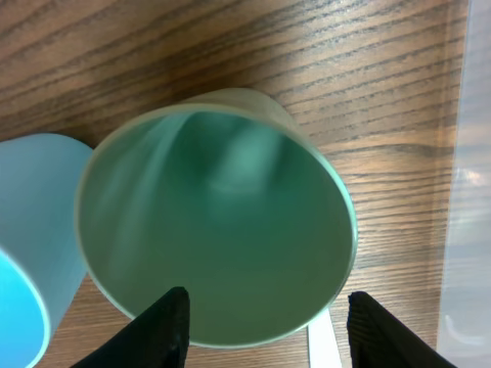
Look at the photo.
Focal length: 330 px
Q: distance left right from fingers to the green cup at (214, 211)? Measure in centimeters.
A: Approximately 2.6 cm to the left.
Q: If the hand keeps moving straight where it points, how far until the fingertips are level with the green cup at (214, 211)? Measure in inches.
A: About 2.5 in along the axis.
